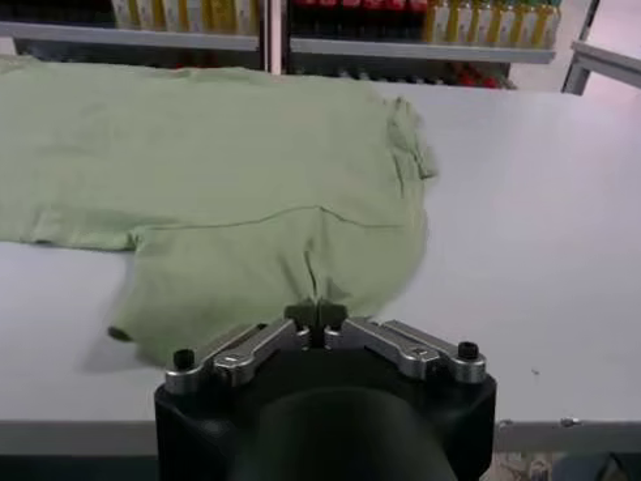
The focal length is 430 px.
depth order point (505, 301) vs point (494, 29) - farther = Point (494, 29).
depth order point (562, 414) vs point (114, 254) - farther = Point (114, 254).
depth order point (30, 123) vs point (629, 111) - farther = Point (629, 111).
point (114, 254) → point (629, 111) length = 2659 mm.
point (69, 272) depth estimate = 253 mm.
